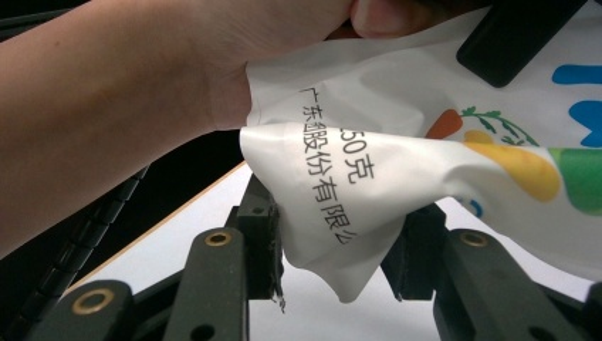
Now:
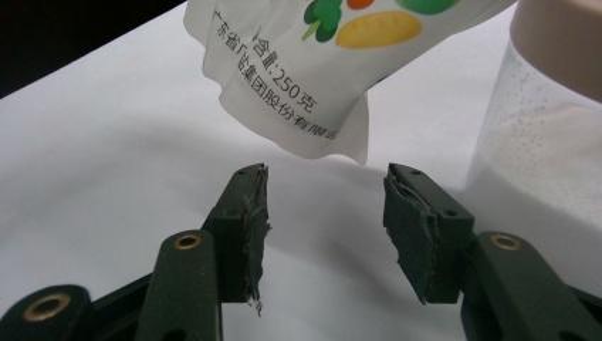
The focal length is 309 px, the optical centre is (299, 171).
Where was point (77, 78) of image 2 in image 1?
[179, 234]
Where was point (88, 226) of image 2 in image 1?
out of view
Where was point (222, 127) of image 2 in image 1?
[318, 295]
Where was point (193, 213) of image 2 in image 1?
out of view
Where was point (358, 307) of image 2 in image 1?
out of view
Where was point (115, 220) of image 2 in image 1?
out of view
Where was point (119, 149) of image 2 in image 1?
hidden
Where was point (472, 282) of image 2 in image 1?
on the gripper
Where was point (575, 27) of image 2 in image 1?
out of view
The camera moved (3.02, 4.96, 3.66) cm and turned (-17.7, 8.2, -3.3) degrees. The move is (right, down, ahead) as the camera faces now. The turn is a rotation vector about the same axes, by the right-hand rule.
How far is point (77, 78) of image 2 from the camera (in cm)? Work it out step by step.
Match in image 1: (179, 234)
Lens distortion: small
With the camera's turn undone = (179, 234) rotated by (17.7, -8.2, 3.3) degrees = (125, 130)
Disparity in y = 130 − 78 = 52 px
Pixels from centre = 130 − 171 = -41 px
Depth = (focal length × move down − pixels from centre × move ahead) / disparity = (309 × 4.96 − (-41) × 3.66) / 52 = (1532.64 − (-150.06)) / 52 = 1682.7 / 52 = 32.4 cm
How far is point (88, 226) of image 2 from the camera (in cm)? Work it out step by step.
Match in image 1: out of view, so can't triangulate
Estimated depth ≈ 17.1 cm
